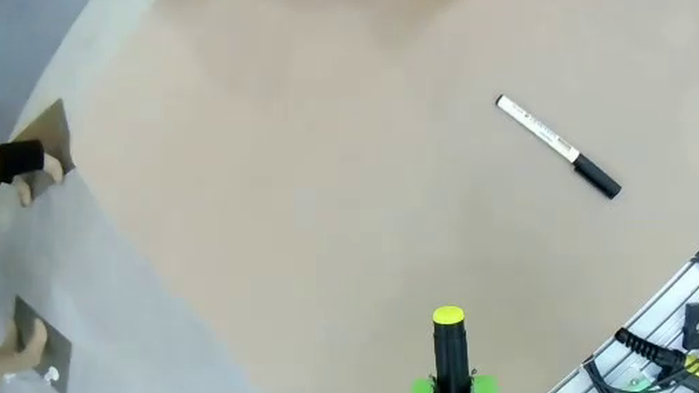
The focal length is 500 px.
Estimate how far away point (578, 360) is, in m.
0.467
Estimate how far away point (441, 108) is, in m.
0.441
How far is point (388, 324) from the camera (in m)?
0.482
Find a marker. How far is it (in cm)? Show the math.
Pixel: (541, 130)
Edges: (499, 96), (616, 193)
Size in the image = sqrt((616 - 499)^2 + (193 - 96)^2) = 152 px
Actual size: about 13.7 cm
Depth = focal length * actual size / size in the image = 500 * 13.7 / 152 = 45.1 cm
